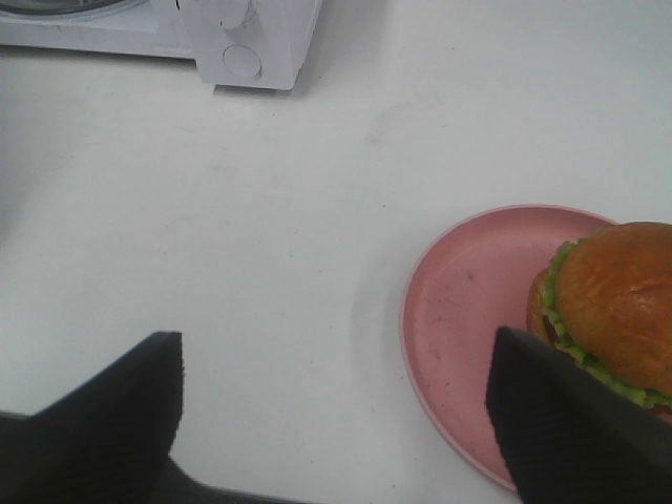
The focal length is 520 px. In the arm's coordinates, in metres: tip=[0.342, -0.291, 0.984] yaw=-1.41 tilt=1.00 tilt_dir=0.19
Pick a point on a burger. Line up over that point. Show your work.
Burger: at (614, 305)
Going straight down, the gripper lands: below the picture
Gap right in the picture ≈ 0.140 m
Gap up in the picture ≈ 0.081 m
Picture right, in the arm's axes = (cos(yaw), sin(yaw)) = (cos(-1.41), sin(-1.41)) = (0.160, -0.987)
Picture up, in the arm's axes = (-sin(yaw), cos(yaw)) = (0.987, 0.160)
Move = gap right * picture right + gap up * picture up = 0.140 * (0.160, -0.987) + 0.081 * (0.987, 0.160) = (0.102, -0.125) m
Goal = tip + move = (0.342, -0.291) + (0.102, -0.125) = (0.444, -0.416) m
Distance to move = sqrt(0.102^2 + (-0.125)^2) = 0.161 m
Lined up before moving (within 0.02 m)? 0.161 >= 0.02, so no
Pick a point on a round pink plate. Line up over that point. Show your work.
Round pink plate: at (473, 305)
Going straight down, the gripper lands: below the picture
Gap right in the picture ≈ 0.096 m
Gap up in the picture ≈ 0.133 m
Picture right, in the arm's axes = (cos(yaw), sin(yaw)) = (cos(-1.41), sin(-1.41)) = (0.160, -0.987)
Picture up, in the arm's axes = (-sin(yaw), cos(yaw)) = (0.987, 0.160)
Move = gap right * picture right + gap up * picture up = 0.096 * (0.160, -0.987) + 0.133 * (0.987, 0.160) = (0.147, -0.073) m
Goal = tip + move = (0.342, -0.291) + (0.147, -0.073) = (0.489, -0.364) m
Distance to move = sqrt(0.147^2 + (-0.073)^2) = 0.164 m
Lined up before moving (within 0.02 m)? 0.164 >= 0.02, so no
